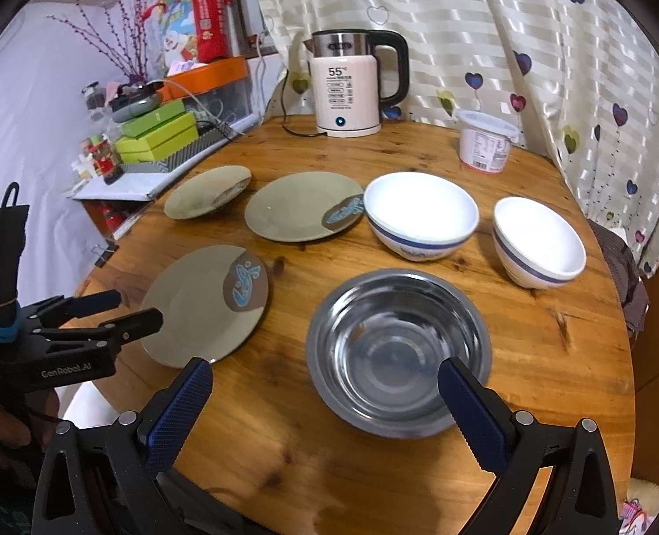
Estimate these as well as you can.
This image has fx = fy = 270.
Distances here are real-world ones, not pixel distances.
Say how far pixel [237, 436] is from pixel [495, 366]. approximately 8 in
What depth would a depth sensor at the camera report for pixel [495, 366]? approximately 7 in
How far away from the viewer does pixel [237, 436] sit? approximately 6 in
